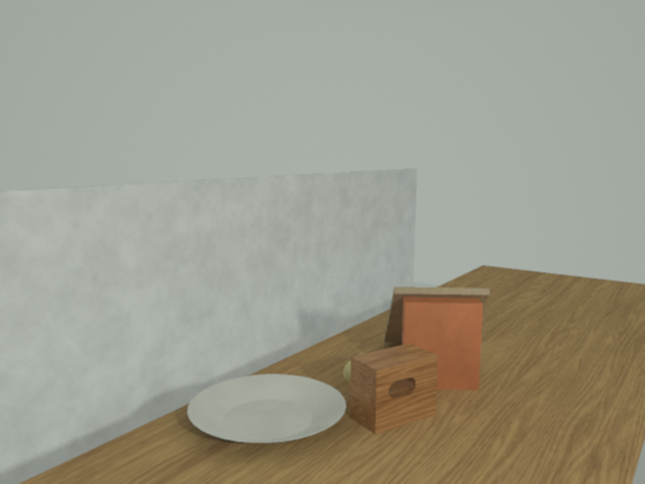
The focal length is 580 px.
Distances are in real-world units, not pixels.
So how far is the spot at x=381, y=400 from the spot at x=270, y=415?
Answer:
158 millimetres
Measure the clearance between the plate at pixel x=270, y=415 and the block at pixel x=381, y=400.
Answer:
7 millimetres
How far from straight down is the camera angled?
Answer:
81 degrees
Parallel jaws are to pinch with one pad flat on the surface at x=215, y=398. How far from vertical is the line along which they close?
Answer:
29 degrees
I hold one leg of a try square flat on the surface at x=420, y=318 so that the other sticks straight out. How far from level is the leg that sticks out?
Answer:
0 degrees
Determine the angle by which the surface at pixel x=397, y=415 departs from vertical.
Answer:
0 degrees
